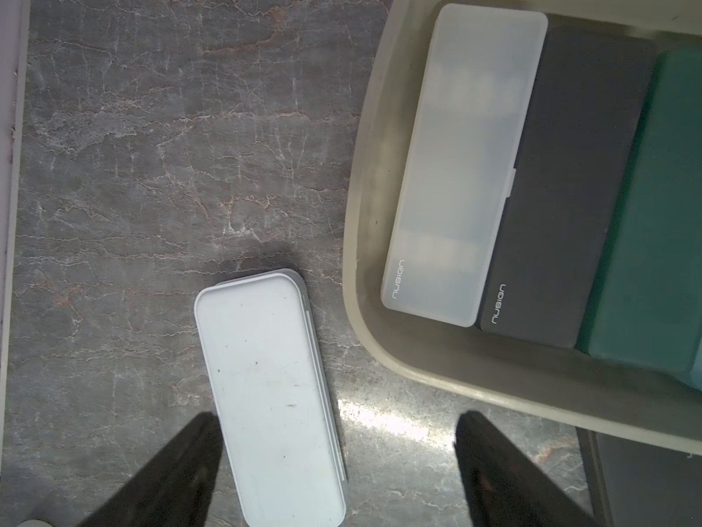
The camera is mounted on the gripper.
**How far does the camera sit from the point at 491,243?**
Somewhere near 8.4 inches.

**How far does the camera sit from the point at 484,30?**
Somewhere near 7.8 inches.

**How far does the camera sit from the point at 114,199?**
Somewhere near 10.0 inches.

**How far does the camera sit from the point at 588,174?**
Somewhere near 8.1 inches.

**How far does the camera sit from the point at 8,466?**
Somewhere near 11.4 inches.

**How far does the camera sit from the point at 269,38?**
Somewhere near 9.2 inches.

